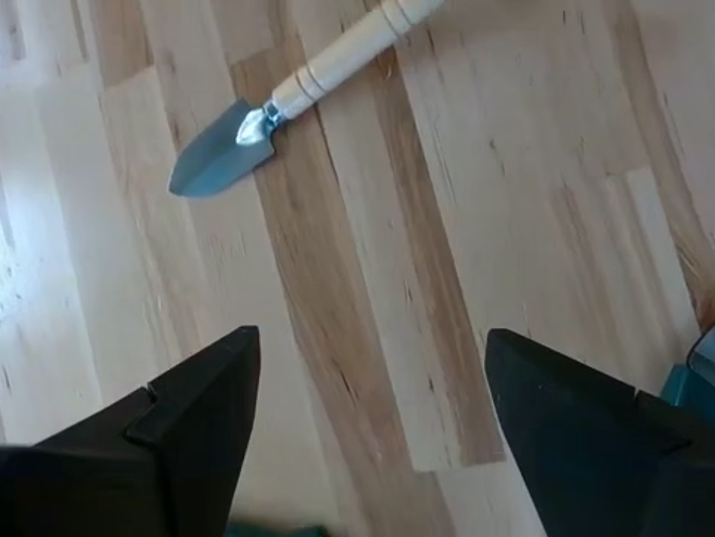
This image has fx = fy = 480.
the light wooden handle up/down from approach axis (gripper frame) - Up by 3.2 inches
the wooden-handled trowel left-right relation to gripper - Left
the light wooden handle camera depth - 8.6 inches
